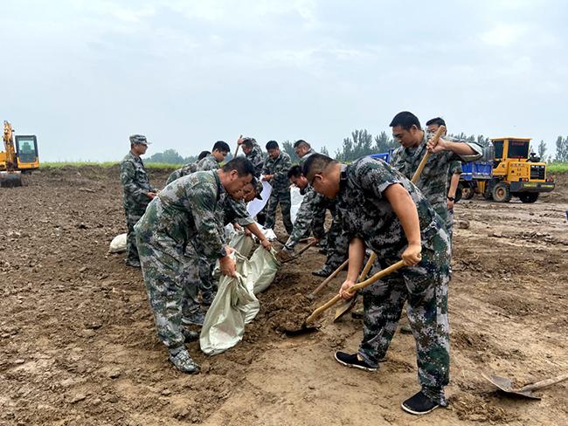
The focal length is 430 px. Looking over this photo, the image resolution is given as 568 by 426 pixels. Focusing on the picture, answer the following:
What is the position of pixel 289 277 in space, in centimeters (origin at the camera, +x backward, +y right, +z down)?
(-518, 7, 78)

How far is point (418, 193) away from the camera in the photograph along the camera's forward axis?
2430 mm

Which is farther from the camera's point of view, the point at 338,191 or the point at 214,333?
the point at 214,333

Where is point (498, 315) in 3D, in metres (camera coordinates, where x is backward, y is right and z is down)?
(-4.07, 2.04, 0.98)

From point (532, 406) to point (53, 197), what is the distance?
15.2m

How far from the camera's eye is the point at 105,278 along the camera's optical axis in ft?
17.4

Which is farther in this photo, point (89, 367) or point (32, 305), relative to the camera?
point (32, 305)

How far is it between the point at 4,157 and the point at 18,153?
0.67m

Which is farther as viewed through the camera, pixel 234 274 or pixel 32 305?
pixel 32 305

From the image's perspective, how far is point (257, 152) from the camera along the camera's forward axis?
24.8 feet

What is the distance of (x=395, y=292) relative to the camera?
2.78 m

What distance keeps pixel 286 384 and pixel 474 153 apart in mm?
2250

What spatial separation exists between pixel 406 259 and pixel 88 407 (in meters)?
2.10

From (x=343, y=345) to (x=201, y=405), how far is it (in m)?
1.26

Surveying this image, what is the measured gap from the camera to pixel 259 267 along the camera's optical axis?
463 cm

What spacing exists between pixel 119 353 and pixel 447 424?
2.40 m

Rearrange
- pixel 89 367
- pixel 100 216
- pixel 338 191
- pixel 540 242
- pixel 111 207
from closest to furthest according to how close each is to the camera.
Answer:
pixel 338 191 → pixel 89 367 → pixel 540 242 → pixel 100 216 → pixel 111 207

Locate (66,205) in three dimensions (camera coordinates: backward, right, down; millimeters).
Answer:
(-12516, -6354, -217)

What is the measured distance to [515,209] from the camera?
13305mm

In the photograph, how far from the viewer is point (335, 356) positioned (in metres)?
3.15

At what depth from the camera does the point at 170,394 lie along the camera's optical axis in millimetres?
2760

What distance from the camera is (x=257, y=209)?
6598 mm

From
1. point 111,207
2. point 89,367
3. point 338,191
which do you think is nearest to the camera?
point 338,191
